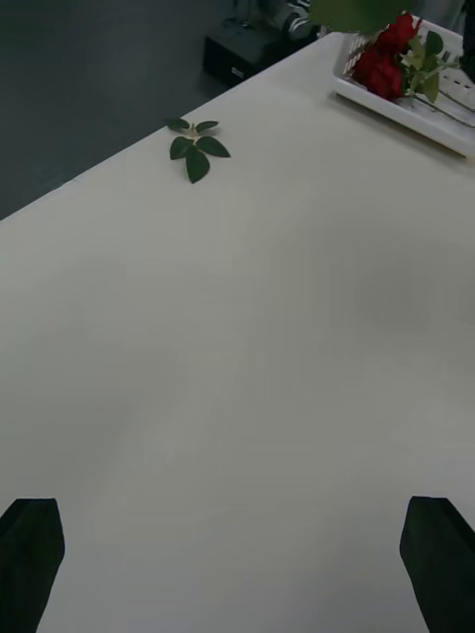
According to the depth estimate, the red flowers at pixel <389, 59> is seventy-nine centimetres from the camera.
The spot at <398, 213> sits sixty-two centimetres from the camera.
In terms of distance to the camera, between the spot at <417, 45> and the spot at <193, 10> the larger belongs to the spot at <193, 10>.
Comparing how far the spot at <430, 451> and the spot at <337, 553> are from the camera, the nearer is the spot at <337, 553>.
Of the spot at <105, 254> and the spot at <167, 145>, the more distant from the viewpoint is the spot at <167, 145>.
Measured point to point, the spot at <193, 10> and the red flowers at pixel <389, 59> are two hundred seventy-four centimetres apart.
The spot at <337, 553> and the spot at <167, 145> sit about fifty-eight centimetres from each other.
